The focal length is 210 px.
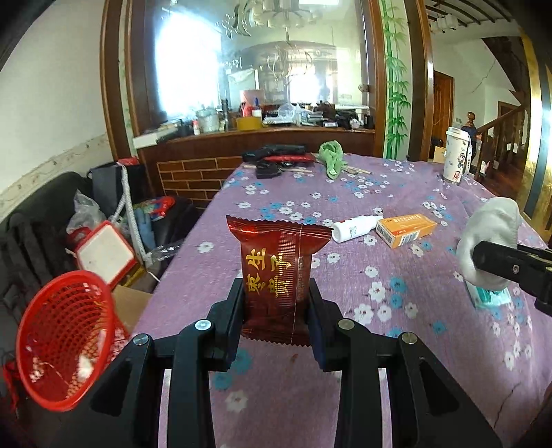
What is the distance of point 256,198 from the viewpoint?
43.4 centimetres

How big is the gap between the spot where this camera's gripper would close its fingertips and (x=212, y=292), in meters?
0.133

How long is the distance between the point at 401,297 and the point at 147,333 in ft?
0.952

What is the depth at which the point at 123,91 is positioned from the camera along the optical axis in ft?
2.833

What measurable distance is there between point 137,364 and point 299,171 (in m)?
0.566

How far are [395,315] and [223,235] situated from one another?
0.882ft

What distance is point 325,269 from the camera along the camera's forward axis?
10.20 inches

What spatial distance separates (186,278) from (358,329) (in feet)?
0.766

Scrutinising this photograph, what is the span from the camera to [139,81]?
78.5 cm

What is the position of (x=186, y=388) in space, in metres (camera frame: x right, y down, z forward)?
(-0.025, 0.046, 0.044)

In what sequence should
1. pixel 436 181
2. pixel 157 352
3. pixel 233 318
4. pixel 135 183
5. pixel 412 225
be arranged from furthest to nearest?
pixel 135 183, pixel 436 181, pixel 412 225, pixel 233 318, pixel 157 352

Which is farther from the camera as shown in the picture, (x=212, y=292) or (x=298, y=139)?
(x=298, y=139)

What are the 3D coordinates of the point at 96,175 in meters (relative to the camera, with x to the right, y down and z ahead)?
(-0.887, -0.267, 0.751)

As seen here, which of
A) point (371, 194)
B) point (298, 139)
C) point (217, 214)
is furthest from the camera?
point (298, 139)

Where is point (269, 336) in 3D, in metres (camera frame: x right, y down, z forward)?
(-0.003, 0.053, 0.097)

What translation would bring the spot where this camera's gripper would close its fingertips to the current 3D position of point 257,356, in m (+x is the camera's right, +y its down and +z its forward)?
(-0.016, 0.081, 0.038)

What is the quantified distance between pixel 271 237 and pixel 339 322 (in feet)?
0.157

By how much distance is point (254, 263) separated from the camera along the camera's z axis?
94 mm

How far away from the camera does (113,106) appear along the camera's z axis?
86.0 centimetres

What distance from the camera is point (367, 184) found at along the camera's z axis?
1.576ft

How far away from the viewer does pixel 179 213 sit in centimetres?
91.7

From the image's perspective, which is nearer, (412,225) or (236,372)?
(236,372)

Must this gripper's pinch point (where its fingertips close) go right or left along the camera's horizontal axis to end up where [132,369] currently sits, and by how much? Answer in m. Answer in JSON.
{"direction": "left", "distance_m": 0.047}

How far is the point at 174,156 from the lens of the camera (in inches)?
36.65

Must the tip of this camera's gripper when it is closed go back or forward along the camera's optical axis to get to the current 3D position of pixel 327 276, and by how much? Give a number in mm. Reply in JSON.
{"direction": "forward", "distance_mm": 119}

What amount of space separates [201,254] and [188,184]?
82.9 centimetres

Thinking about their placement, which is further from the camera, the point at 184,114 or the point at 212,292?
the point at 184,114
